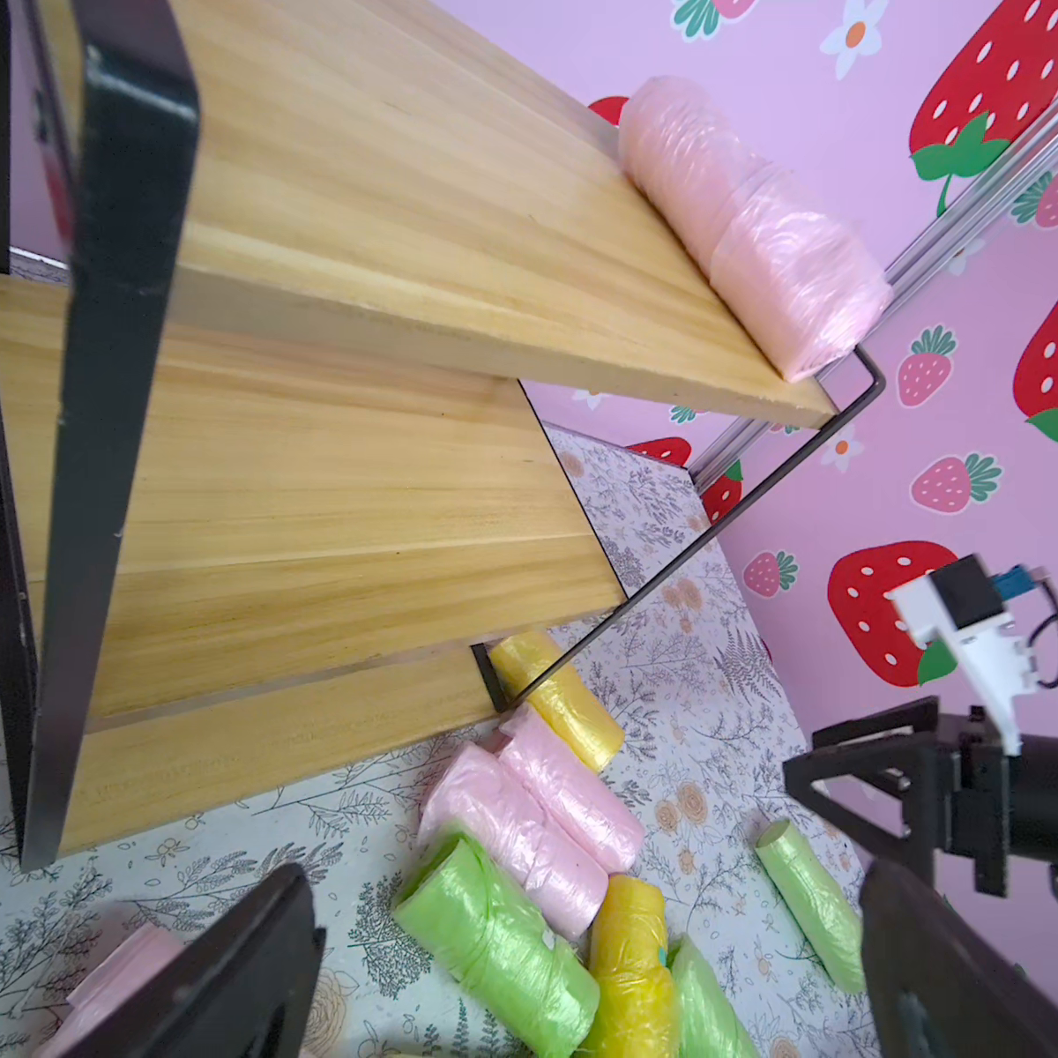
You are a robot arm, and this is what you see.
**Question:** What is the length of the pink roll at (787,262) at its widest or tallest, whichever is longer (cm)? Reply in plain English.
**Answer:** In real life, the pink roll at (787,262) is about 15.1 cm long.

**Question:** Which of these two is further from the camera: the green roll at (464,909), the yellow plastic roll at (523,655)? Reply in plain English.
**Answer:** Between the green roll at (464,909) and the yellow plastic roll at (523,655), the more distant from the lens is the yellow plastic roll.

